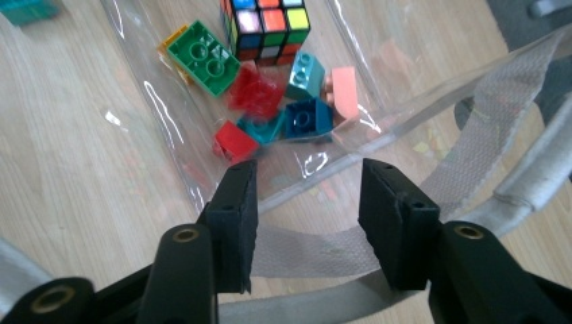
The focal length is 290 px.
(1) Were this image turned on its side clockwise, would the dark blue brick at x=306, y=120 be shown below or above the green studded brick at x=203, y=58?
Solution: Below.
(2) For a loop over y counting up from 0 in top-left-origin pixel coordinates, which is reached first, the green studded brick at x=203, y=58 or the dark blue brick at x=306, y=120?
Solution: The green studded brick.
